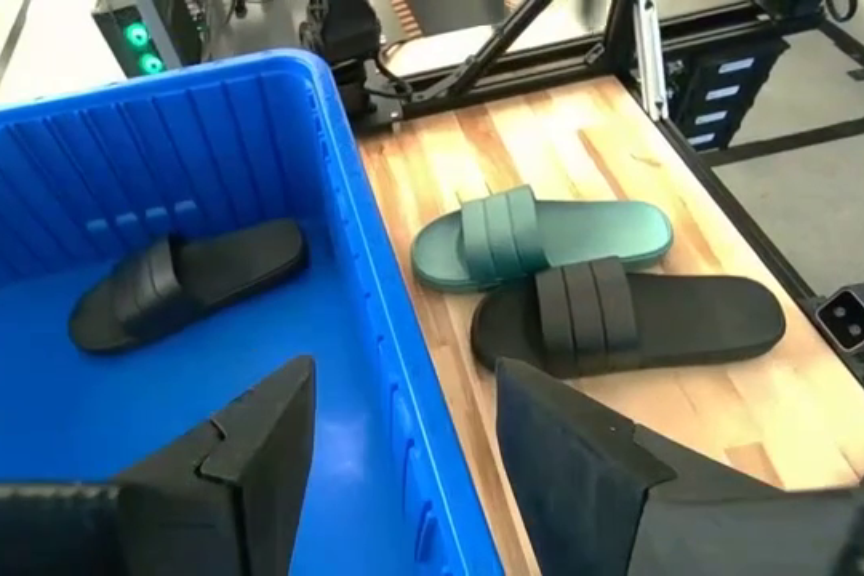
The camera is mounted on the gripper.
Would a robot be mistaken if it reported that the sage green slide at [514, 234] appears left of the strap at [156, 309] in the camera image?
yes

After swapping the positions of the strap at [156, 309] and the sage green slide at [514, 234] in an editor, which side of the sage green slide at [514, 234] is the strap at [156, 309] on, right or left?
right

